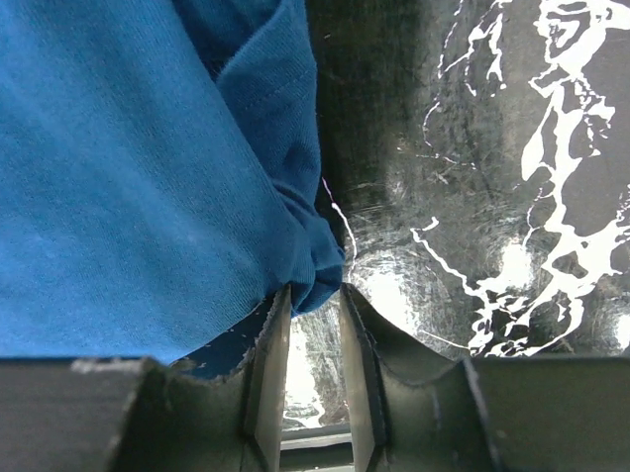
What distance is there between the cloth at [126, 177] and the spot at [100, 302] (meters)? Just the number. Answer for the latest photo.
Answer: 0.059
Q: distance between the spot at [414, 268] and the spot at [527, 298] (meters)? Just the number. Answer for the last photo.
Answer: 0.053
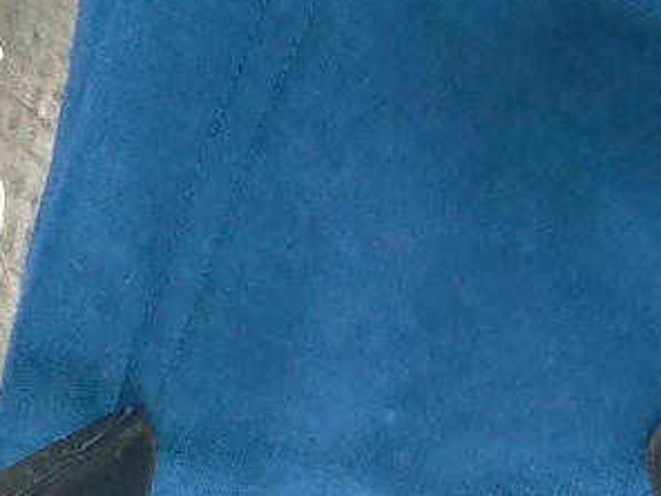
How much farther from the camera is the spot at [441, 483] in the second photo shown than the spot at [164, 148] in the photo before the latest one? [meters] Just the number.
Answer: 0.026
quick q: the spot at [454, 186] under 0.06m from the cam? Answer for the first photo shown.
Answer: Nope.
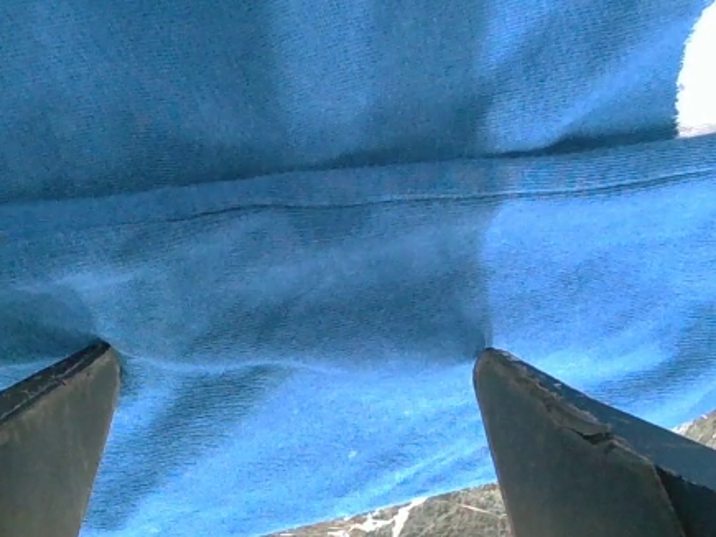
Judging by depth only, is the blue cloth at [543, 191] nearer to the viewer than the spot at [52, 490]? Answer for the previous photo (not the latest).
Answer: Nope.
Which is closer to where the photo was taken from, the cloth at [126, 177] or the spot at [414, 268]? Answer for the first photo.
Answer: cloth at [126, 177]
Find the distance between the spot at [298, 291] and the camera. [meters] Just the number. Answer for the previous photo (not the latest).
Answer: 0.141
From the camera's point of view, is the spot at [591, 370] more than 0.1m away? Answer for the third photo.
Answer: Yep.
